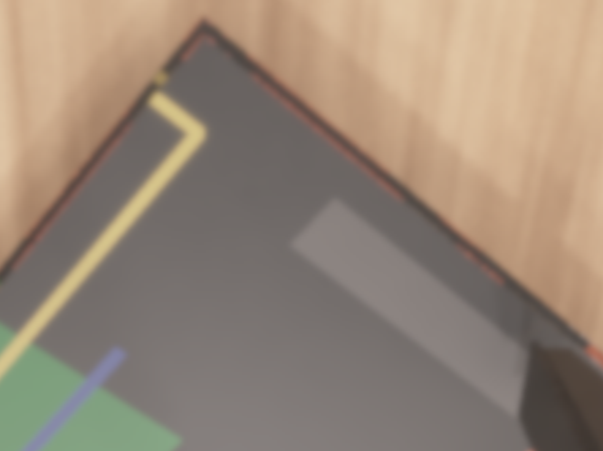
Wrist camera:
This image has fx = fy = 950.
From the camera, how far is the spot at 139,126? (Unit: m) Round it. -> Around 0.10 m
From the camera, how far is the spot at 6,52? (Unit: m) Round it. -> Around 0.10 m
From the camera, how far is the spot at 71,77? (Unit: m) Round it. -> Around 0.10 m
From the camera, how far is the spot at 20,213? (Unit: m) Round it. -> Around 0.11 m
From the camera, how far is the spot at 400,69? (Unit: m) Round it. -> Around 0.11 m
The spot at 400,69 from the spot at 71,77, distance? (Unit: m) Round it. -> Around 0.04 m
